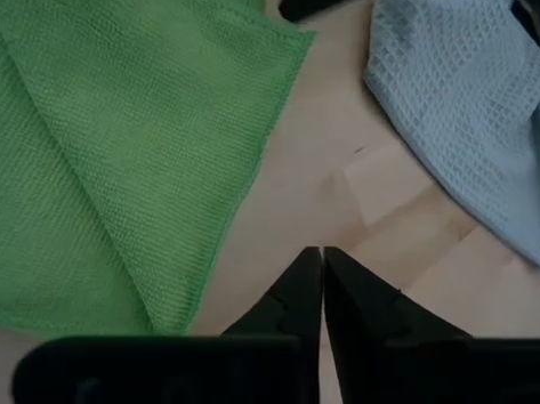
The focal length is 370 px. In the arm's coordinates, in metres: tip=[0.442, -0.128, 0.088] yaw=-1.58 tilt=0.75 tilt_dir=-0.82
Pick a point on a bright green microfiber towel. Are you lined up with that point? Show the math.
Bright green microfiber towel: pixel (104, 101)
Where the gripper would land if it went straight down: (212, 261)
Error right in the picture ≈ -0.053 m
Error up in the picture ≈ 0.070 m
Picture right, in the arm's axes = (cos(yaw), sin(yaw)) = (cos(-1.58), sin(-1.58)) = (-0.009, -1.000)
Picture up, in the arm's axes = (-sin(yaw), cos(yaw)) = (1.000, -0.009)
Move = error right × picture right + error up × picture up = -0.053 × (-0.009, -1.000) + 0.070 × (1.000, -0.009) = (0.070, 0.052) m
New position = tip + move = (0.442, -0.128) + (0.070, 0.052) = (0.512, -0.076) m
Distance to move = √(0.070² + 0.052²) = 0.087 m
Lined up (within 0.02 m)? 0.087 ≥ 0.02, so no
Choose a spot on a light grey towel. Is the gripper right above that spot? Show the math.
Light grey towel: pixel (492, 103)
Where the gripper would land if it went straight down: (212, 261)
Error right in the picture ≈ 0.233 m
Error up in the picture ≈ 0.128 m
Picture right, in the arm's axes = (cos(yaw), sin(yaw)) = (cos(-1.58), sin(-1.58)) = (-0.009, -1.000)
Picture up, in the arm's axes = (-sin(yaw), cos(yaw)) = (1.000, -0.009)
Move = error right × picture right + error up × picture up = 0.233 × (-0.009, -1.000) + 0.128 × (1.000, -0.009) = (0.126, -0.234) m
New position = tip + move = (0.442, -0.128) + (0.126, -0.234) = (0.568, -0.362) m
Distance to move = √(0.126² + (-0.234)²) = 0.266 m
Lined up (within 0.02 m)? 0.266 ≥ 0.02, so no
